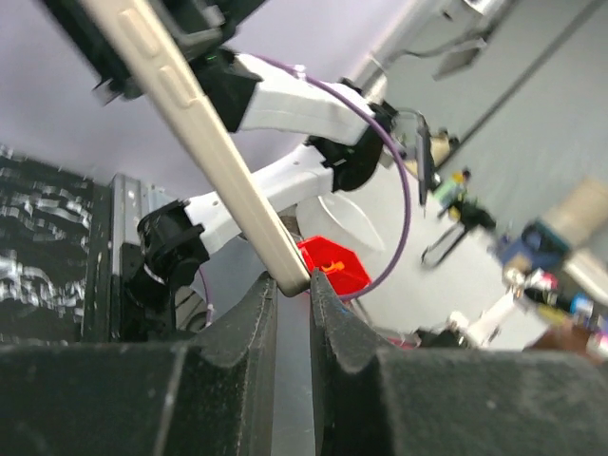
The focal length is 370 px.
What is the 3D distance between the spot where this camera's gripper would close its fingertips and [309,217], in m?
1.033

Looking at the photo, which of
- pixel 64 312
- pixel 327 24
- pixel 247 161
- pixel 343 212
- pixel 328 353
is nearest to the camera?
pixel 328 353

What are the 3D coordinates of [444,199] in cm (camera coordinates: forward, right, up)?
(240.8, 95.4, 20.8)

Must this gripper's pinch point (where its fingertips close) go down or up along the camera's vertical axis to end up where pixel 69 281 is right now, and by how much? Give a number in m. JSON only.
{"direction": "down", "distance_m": 0.046}

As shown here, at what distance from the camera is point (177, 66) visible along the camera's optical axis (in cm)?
10.0

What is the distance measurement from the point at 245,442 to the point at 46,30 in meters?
0.636

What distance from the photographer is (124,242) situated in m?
0.579

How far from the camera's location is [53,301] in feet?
1.426

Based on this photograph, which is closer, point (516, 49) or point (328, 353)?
point (328, 353)

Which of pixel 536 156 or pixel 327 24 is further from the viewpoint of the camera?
pixel 536 156

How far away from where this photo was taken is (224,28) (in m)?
0.297

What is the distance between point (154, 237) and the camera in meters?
0.450

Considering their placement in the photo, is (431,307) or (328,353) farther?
(431,307)

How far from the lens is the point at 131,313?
0.487 meters

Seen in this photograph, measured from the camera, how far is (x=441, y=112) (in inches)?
113.22

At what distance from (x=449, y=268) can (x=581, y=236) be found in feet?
2.198

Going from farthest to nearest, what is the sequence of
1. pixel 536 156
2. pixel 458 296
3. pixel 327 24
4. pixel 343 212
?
pixel 536 156 → pixel 458 296 → pixel 343 212 → pixel 327 24

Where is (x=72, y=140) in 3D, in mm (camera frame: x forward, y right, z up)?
(622, -379, 154)

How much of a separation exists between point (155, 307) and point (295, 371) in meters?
0.254

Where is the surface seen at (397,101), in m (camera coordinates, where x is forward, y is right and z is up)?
(3.186, 0.864, 1.117)

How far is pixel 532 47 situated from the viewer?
8.379 ft

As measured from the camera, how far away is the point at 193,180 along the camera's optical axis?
775mm

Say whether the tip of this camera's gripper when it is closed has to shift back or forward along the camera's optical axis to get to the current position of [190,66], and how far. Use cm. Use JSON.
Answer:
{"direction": "forward", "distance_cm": 13.9}

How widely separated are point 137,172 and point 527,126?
256.2 centimetres

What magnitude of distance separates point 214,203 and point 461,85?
115.27 inches

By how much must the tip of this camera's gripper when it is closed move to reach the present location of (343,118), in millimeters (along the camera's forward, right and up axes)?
(287, 56, 151)

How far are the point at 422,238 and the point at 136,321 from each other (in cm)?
217.4
